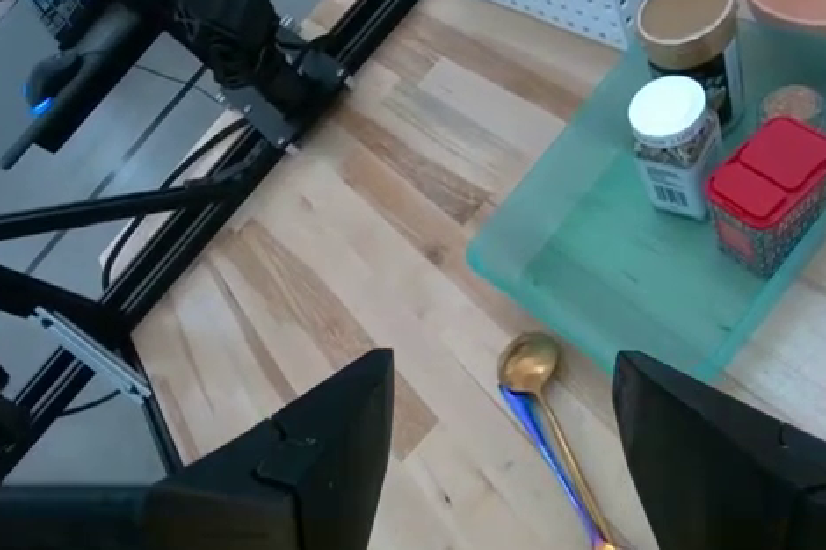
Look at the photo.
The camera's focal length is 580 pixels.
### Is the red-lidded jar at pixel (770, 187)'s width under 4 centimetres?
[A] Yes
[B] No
B

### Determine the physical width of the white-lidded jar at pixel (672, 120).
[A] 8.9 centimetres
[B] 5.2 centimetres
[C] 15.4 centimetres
B

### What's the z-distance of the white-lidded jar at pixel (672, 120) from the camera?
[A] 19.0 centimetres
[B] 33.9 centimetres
B

